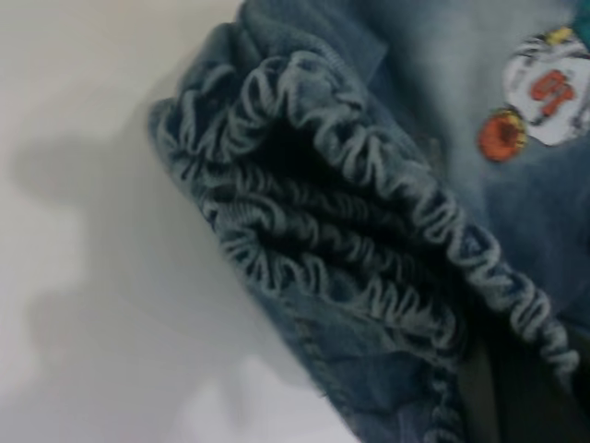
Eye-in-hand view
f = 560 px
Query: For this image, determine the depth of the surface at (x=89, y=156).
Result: 276 millimeters.
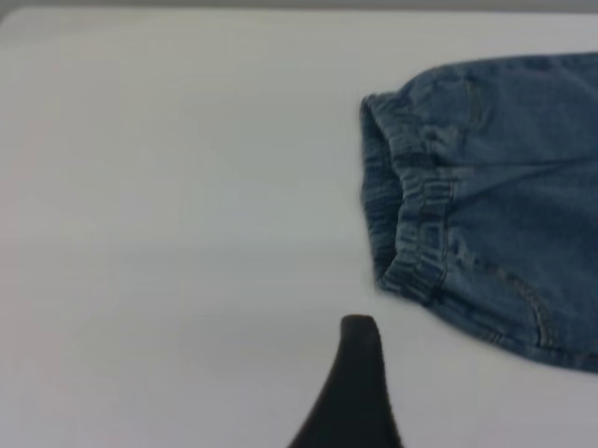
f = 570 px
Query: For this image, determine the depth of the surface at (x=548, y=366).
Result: 449 millimeters.
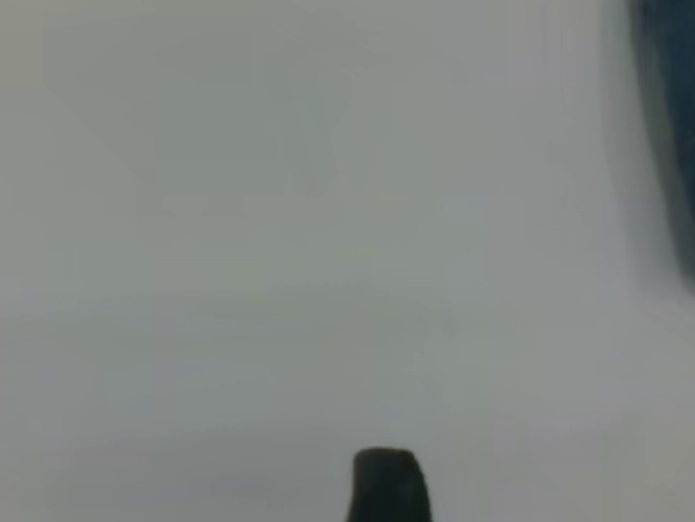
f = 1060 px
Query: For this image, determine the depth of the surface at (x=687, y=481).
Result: 463 millimeters.
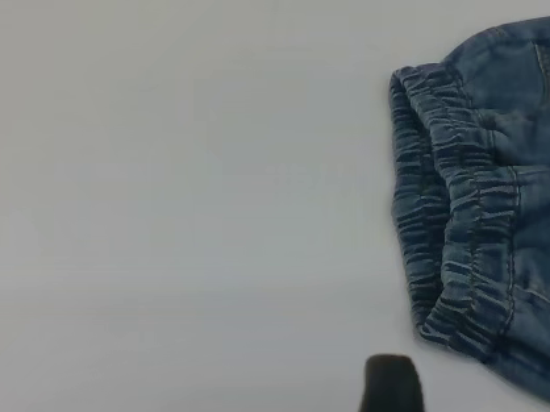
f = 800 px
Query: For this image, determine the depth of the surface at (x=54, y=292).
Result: 510 millimeters.
